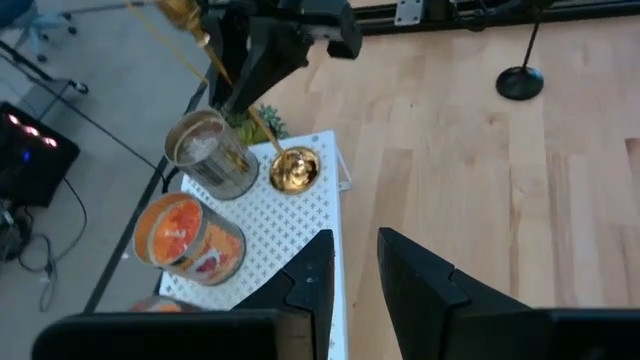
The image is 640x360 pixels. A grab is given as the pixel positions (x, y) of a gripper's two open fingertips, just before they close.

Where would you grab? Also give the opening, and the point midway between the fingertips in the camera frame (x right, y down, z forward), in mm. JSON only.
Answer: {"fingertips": [[283, 196], [305, 142]], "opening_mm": 78, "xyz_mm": [-35, -18, 403]}

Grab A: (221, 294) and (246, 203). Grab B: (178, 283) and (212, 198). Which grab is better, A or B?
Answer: B

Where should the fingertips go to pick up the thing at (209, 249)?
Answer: [[170, 280], [216, 204]]

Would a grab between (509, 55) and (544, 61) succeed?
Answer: Yes

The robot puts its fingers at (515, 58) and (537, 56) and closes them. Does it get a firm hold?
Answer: Yes

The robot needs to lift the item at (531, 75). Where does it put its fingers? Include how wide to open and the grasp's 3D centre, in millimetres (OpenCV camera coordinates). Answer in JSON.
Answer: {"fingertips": [[511, 52], [544, 59]], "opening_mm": 48, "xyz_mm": [319, -197, 498]}

